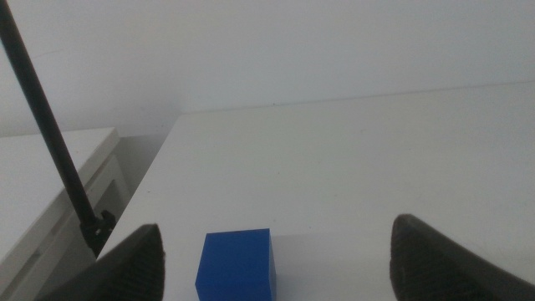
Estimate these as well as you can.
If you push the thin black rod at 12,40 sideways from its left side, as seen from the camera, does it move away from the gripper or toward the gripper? Toward the gripper.
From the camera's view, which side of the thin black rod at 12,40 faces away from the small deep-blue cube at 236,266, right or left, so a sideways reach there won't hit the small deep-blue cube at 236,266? Left.
